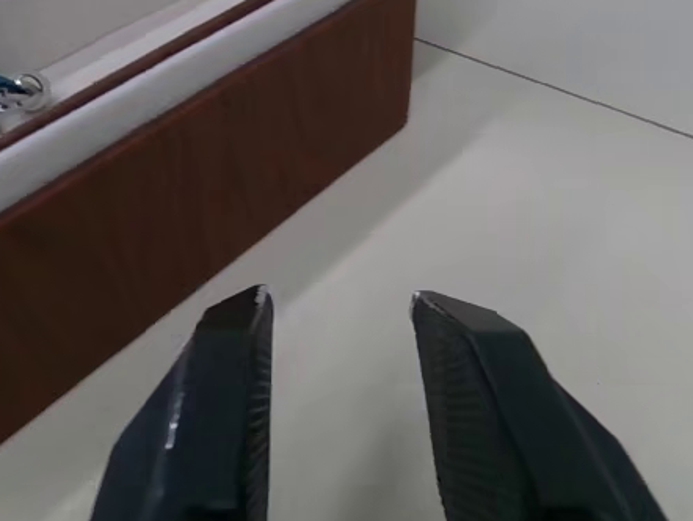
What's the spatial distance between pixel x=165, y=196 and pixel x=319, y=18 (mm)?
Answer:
57 mm.
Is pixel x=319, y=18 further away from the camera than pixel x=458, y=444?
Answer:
Yes.
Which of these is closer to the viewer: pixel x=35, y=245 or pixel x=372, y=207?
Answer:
Pixel x=35, y=245.
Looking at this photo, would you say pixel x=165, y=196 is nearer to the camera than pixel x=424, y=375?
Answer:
No.
